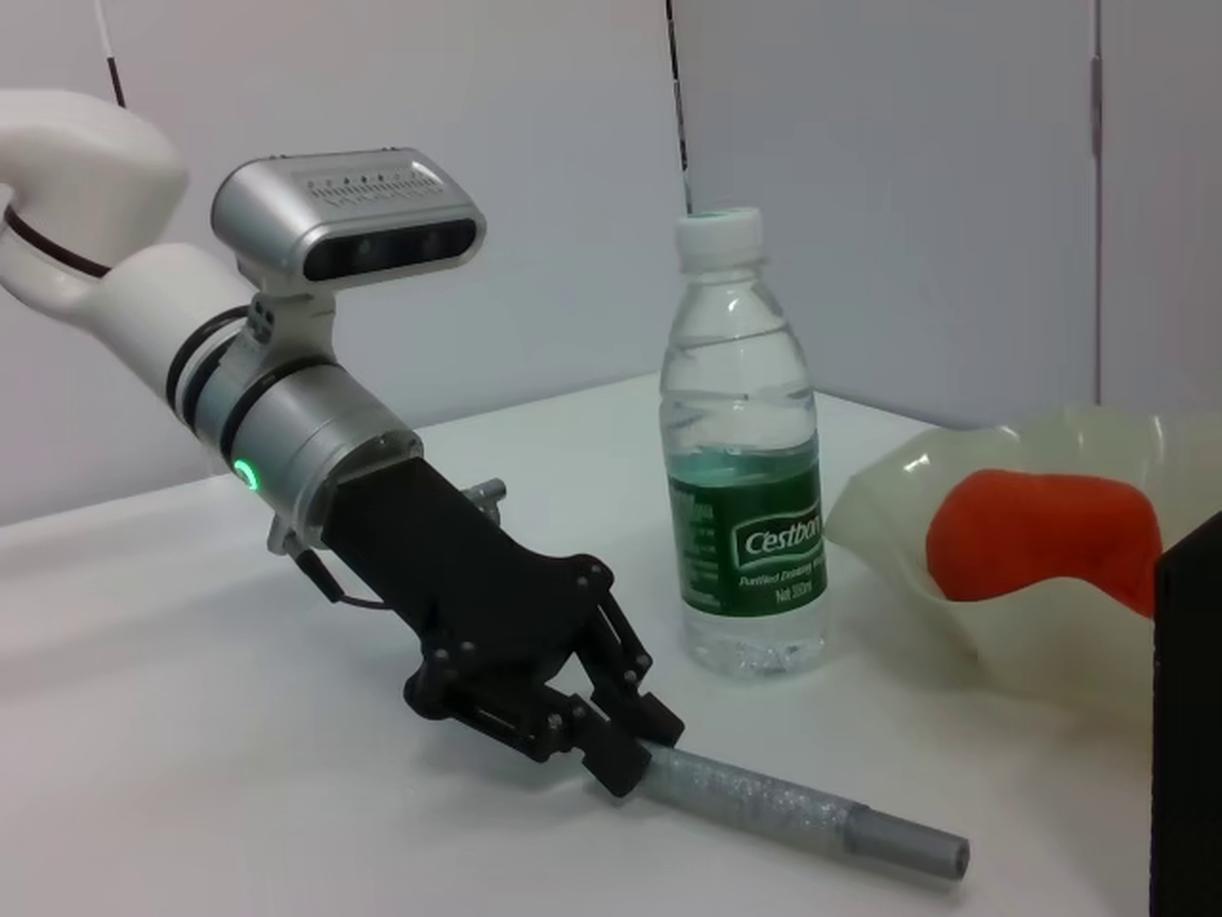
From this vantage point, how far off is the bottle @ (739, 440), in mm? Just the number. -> 419
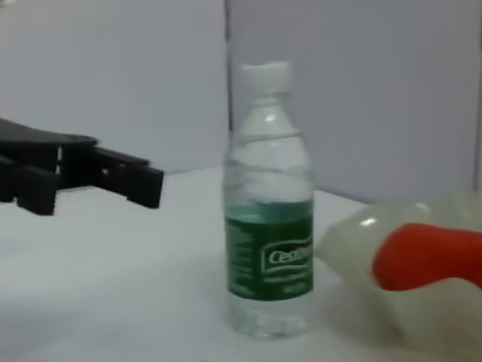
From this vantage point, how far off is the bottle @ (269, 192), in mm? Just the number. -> 474
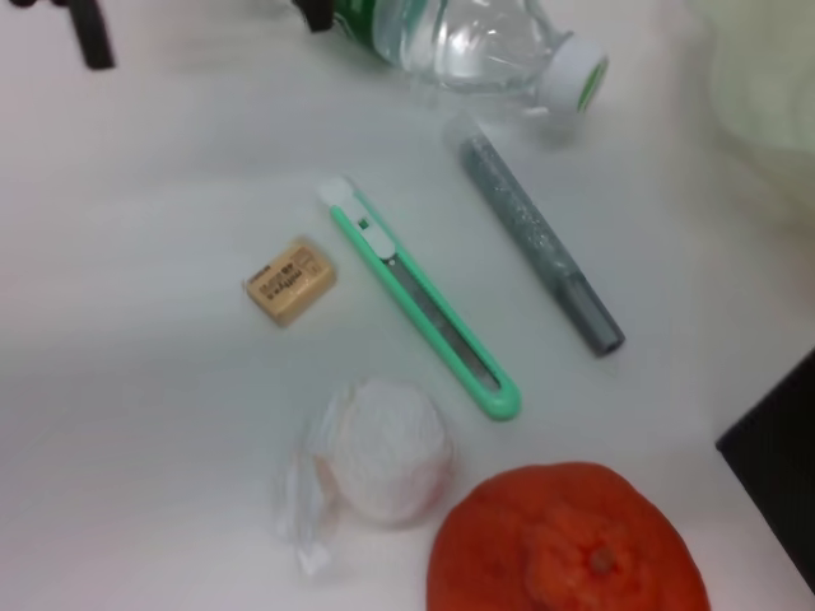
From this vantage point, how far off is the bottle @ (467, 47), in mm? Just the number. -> 340
